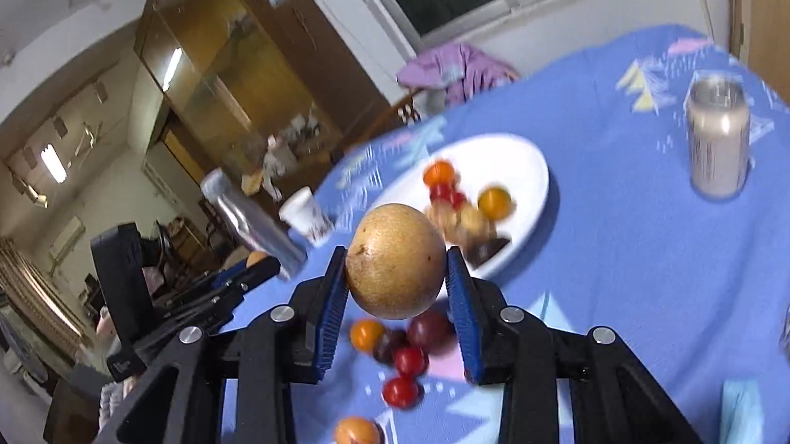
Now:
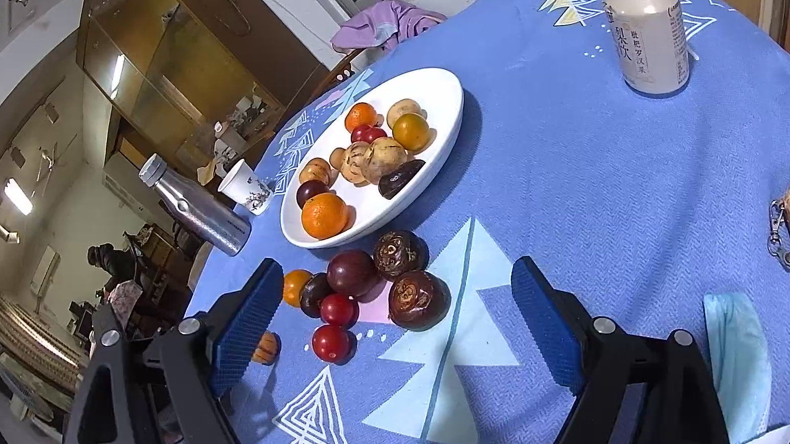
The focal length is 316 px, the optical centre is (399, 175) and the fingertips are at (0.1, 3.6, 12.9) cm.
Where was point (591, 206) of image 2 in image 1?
[649, 296]
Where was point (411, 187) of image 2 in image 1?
[499, 263]
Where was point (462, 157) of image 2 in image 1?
[540, 234]
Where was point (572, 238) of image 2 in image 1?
[629, 321]
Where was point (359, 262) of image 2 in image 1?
[439, 323]
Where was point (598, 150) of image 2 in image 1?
[661, 246]
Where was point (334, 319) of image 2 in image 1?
[407, 370]
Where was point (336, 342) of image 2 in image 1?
[407, 391]
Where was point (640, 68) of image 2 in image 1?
[707, 175]
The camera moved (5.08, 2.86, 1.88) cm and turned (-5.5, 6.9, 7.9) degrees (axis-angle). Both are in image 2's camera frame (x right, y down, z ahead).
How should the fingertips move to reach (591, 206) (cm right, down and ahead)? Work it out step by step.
Match in image 1: (649, 296)
Lens distortion: too large to triangulate
Estimated depth ≈ 17.5 cm
Right of the camera ≈ 12.4 cm
Down from the camera ≈ 2.0 cm
Offset = (right, down, depth) − fingertips = (12.4, 2.0, 17.5) − (0.1, 3.6, 12.9) = (12.3, -1.6, 4.6) cm
Between the fingers? no
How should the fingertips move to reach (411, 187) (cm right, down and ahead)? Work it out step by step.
Match in image 1: (499, 263)
Lens distortion: too large to triangulate
Estimated depth ≈ 24.2 cm
Right of the camera = (x − centre x) × depth ÷ focal length = (411 − 399) × 24.2 ÷ 316 = 0.9 cm
Down from the camera = (y − centre y) × depth ÷ focal length = (187 − 175) × 24.2 ÷ 316 = 0.9 cm
Offset = (right, down, depth) − fingertips = (0.9, 0.9, 24.2) − (0.1, 3.6, 12.9) = (0.8, -2.7, 11.3) cm
Between the fingers? no
